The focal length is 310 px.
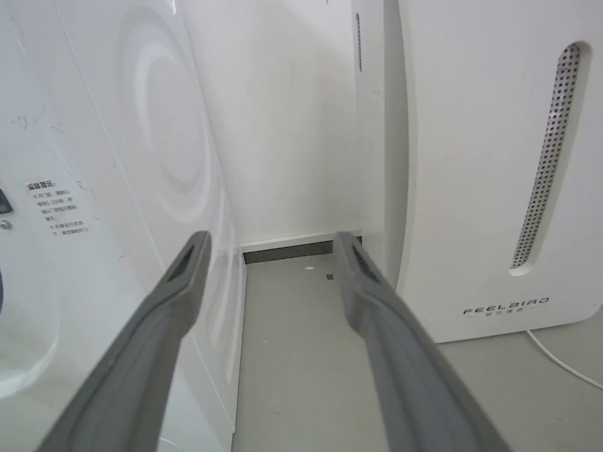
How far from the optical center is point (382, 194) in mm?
484

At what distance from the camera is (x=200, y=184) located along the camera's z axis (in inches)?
20.55

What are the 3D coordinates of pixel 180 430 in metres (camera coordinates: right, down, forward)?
(-0.160, 0.272, 0.392)

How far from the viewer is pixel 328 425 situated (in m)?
0.519

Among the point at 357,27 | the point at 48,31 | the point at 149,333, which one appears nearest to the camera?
the point at 149,333

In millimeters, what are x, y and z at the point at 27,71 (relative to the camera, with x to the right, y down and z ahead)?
(-171, -97, 169)

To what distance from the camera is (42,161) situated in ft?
0.645

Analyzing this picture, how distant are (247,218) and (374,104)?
484mm

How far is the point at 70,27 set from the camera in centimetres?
20.7

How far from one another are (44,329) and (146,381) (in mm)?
355

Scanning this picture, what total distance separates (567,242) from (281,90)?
1.874ft

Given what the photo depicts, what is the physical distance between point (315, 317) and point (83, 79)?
0.626 m

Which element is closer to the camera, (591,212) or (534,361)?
(591,212)

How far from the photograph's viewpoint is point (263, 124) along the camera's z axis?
2.314ft

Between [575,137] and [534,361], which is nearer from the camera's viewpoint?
[575,137]

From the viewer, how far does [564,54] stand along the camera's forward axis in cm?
35.1

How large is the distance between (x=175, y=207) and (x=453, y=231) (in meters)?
0.381

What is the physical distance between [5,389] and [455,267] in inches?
25.01

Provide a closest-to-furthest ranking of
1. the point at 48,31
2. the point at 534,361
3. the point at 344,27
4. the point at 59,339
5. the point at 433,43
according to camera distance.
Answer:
the point at 48,31, the point at 59,339, the point at 433,43, the point at 534,361, the point at 344,27

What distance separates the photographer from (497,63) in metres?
0.343

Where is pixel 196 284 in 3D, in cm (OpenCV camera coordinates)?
(-3.1, 1.7, 8.8)

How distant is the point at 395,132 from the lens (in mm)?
418
